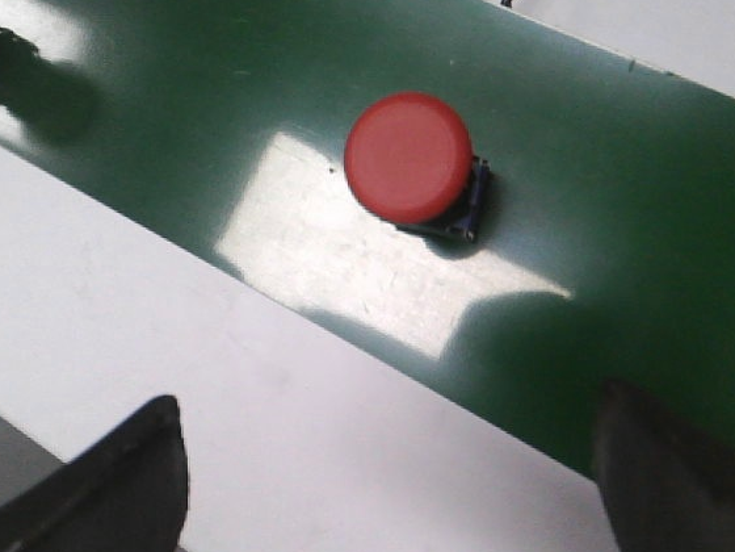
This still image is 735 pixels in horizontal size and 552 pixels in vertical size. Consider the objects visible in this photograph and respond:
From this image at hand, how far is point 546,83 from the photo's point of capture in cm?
24.7

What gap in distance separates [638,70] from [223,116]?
169mm

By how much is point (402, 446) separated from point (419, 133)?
0.647ft

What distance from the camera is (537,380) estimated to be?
243 millimetres

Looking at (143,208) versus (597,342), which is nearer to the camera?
(597,342)

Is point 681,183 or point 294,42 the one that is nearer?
point 681,183

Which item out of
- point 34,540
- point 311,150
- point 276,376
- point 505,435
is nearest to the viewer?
point 34,540

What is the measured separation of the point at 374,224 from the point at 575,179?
3.14 inches

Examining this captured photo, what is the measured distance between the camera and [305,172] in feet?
0.886

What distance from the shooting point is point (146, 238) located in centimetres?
36.6

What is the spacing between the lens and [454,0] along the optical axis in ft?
0.847

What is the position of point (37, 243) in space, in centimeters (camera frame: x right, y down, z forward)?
(-19.1, -1.9, 38.2)

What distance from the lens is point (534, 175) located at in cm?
24.7

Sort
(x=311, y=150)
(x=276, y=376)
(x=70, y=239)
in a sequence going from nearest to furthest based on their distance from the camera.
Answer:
(x=311, y=150)
(x=276, y=376)
(x=70, y=239)

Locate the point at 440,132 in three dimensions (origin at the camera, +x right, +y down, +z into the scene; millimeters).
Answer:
(19, -38, 169)

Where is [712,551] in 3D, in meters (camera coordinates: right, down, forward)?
(0.041, 0.033, 0.078)

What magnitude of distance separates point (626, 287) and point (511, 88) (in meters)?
0.088

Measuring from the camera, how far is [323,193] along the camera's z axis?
268mm

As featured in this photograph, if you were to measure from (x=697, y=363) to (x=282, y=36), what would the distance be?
20.9 centimetres

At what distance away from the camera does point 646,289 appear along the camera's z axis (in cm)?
23.5

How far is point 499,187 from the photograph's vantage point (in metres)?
0.250

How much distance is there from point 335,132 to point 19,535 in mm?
215

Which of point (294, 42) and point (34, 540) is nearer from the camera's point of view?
point (34, 540)
